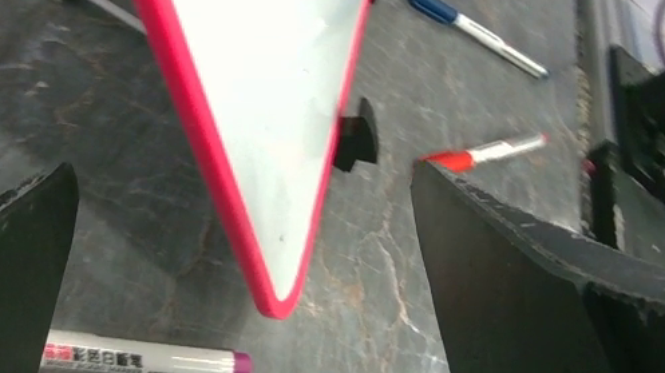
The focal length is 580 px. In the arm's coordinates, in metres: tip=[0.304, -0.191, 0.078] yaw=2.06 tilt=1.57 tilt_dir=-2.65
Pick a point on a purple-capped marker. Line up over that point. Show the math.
Purple-capped marker: at (137, 361)
Spot straight below the gripper: (241, 180)
Error right in the picture ≈ -0.003 m
Error up in the picture ≈ -0.030 m
Picture right, in the arm's axes = (cos(yaw), sin(yaw)) = (cos(2.06), sin(2.06)) = (-0.470, 0.883)
Picture up, in the arm's axes = (-sin(yaw), cos(yaw)) = (-0.883, -0.470)
Move = error right × picture right + error up × picture up = -0.003 × (-0.470, 0.883) + (-0.030) × (-0.883, -0.470) = (0.028, 0.011) m
New position = tip + move = (0.304, -0.191) + (0.028, 0.011) = (0.332, -0.180) m
Distance to move = √(0.028² + 0.011²) = 0.030 m
Already lined up (within 0.02 m)? 0.030 ≥ 0.02, so no
